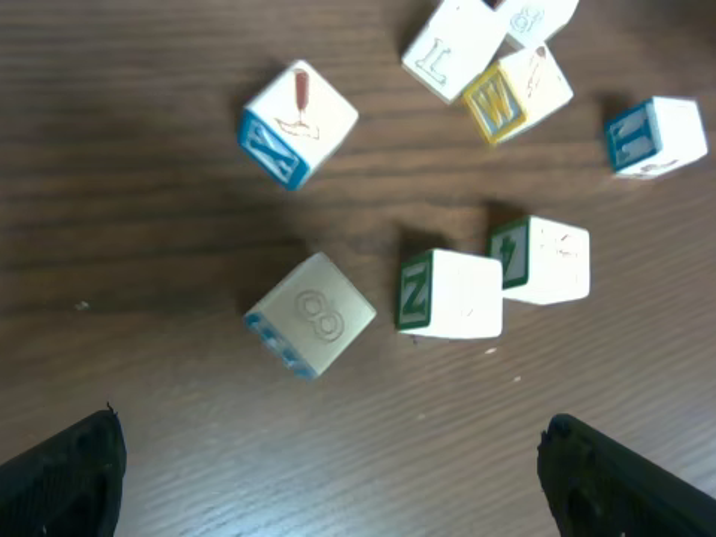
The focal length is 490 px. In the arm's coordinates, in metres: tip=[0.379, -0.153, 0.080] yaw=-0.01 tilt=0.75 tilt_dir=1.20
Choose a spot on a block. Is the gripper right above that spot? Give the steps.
Block: at (311, 312)
Where the gripper would land: (252, 415)
Gap right in the picture ≈ 0.013 m
Gap up in the picture ≈ 0.035 m
Picture right, in the arm's axes = (cos(yaw), sin(yaw)) = (cos(-0.01), sin(-0.01)) = (1.000, -0.010)
Picture up, in the arm's axes = (-sin(yaw), cos(yaw)) = (0.010, 1.000)
Move = gap right × picture right + gap up × picture up = 0.013 × (1.000, -0.010) + 0.035 × (0.010, 1.000) = (0.013, 0.035) m
New position = tip + move = (0.379, -0.153) + (0.013, 0.035) = (0.392, -0.118) m
Length of the move = √(0.013² + 0.035²) = 0.037 m
Lined up (within 0.02 m)? 0.037 ≥ 0.02, so no
